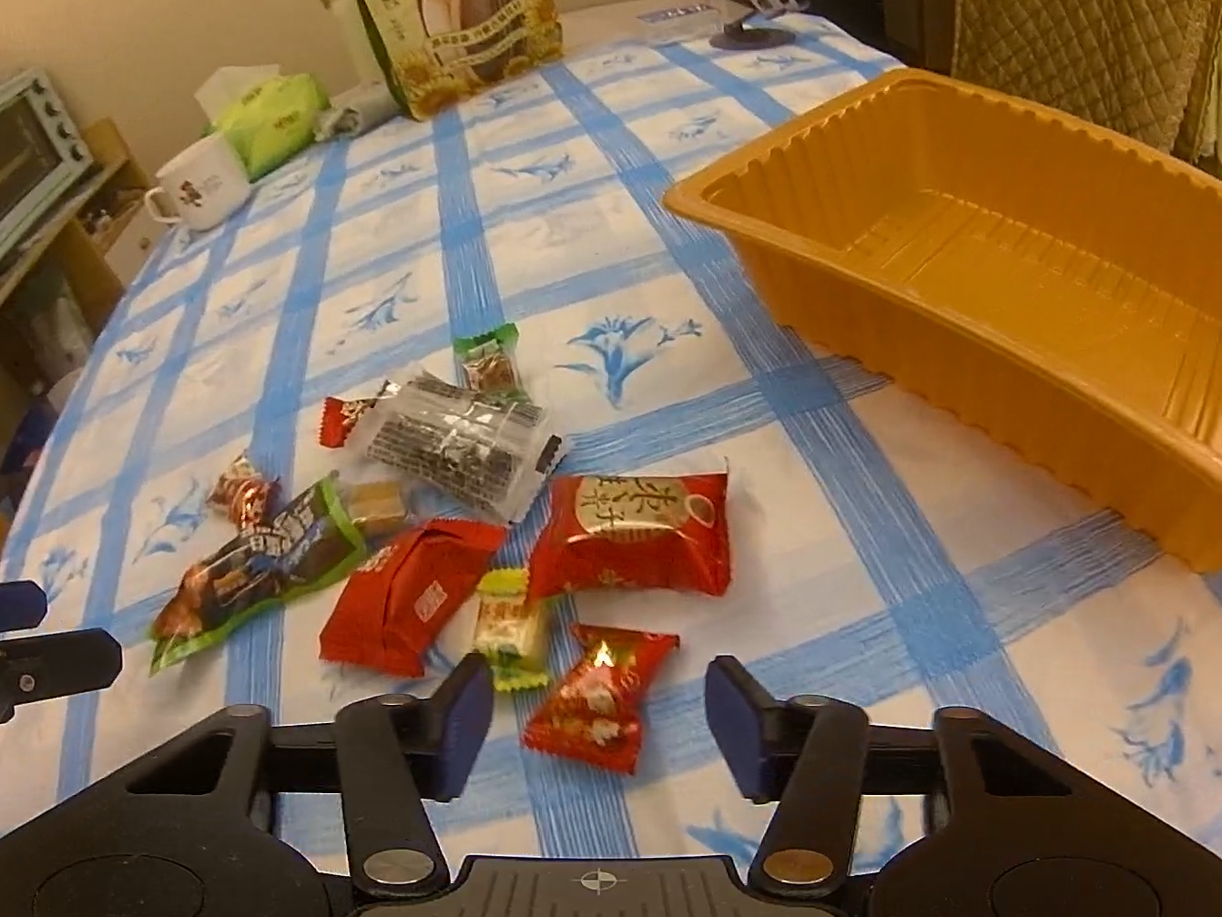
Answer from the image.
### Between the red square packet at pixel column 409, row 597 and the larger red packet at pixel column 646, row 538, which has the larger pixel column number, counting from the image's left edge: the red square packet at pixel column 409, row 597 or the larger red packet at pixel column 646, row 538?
the larger red packet

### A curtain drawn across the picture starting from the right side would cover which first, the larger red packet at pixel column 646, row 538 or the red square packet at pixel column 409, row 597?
the larger red packet

